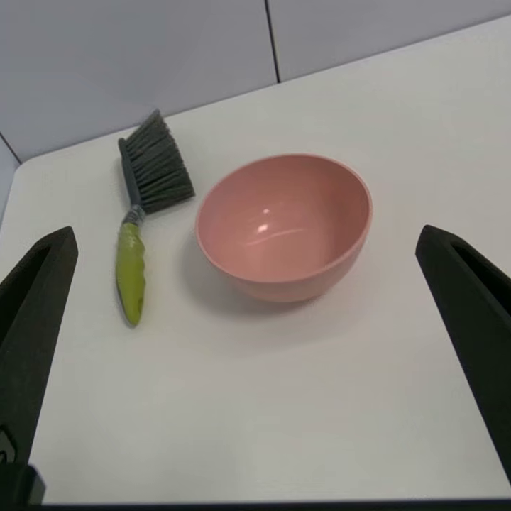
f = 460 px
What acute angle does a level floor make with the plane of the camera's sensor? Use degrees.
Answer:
42°.
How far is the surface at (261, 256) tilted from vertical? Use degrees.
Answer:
71°.
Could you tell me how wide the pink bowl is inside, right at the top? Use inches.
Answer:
5.5 inches.
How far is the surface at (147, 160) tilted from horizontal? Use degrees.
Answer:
16°.
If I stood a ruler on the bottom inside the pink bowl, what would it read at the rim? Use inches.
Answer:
2.5 inches.
